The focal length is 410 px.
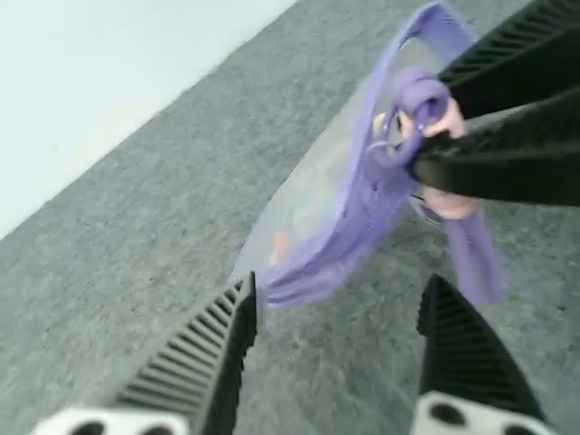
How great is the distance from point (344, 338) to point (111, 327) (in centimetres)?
19.8

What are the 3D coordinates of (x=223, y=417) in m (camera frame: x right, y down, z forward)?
(-0.013, 0.041, 0.085)

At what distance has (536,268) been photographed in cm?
26.8

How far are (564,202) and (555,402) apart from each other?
0.192 m

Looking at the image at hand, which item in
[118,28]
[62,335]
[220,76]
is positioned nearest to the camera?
[62,335]

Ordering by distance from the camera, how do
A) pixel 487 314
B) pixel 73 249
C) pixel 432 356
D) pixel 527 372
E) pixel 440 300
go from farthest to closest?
pixel 73 249, pixel 487 314, pixel 527 372, pixel 440 300, pixel 432 356

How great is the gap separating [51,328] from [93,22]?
1.034 ft

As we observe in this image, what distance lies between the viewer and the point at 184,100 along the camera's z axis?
1.724 feet

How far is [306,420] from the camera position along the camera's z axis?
0.837ft

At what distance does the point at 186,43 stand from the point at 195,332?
49.6 centimetres

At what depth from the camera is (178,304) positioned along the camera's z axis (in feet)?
1.108

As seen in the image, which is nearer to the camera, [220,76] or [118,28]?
[118,28]

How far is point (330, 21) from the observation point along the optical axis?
0.533 metres

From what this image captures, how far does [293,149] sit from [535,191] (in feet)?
1.076

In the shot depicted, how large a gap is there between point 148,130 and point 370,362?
0.388m

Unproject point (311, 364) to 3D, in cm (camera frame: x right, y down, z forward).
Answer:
(1.6, 9.9, 27.5)

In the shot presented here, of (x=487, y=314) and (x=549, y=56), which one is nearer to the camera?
(x=549, y=56)

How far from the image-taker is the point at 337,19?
20.84 inches

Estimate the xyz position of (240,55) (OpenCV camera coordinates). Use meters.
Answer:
(-0.063, -0.216, 0.549)

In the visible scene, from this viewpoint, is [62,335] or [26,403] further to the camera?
[62,335]

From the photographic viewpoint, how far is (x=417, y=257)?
0.976ft

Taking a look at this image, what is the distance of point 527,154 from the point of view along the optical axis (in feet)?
0.300

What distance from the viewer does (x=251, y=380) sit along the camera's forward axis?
281 mm
